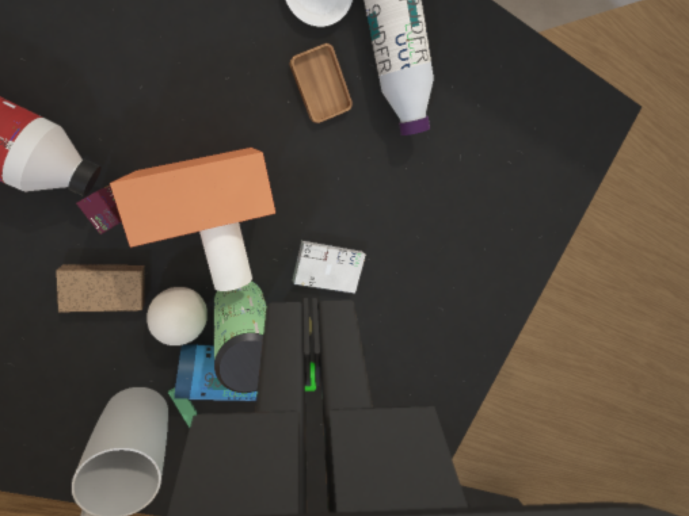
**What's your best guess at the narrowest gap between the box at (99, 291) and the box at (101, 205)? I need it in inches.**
Roughly 2 inches

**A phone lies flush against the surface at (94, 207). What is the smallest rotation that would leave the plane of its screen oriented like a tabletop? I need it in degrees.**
Roughly 0°

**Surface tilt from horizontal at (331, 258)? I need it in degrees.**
Roughly 0°

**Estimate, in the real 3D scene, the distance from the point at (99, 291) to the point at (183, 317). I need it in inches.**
Roughly 4 inches

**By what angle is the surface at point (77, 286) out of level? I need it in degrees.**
Roughly 0°

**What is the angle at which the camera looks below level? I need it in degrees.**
Roughly 65°

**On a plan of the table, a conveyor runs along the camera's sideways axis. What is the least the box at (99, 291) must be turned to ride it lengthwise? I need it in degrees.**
Roughly 6°

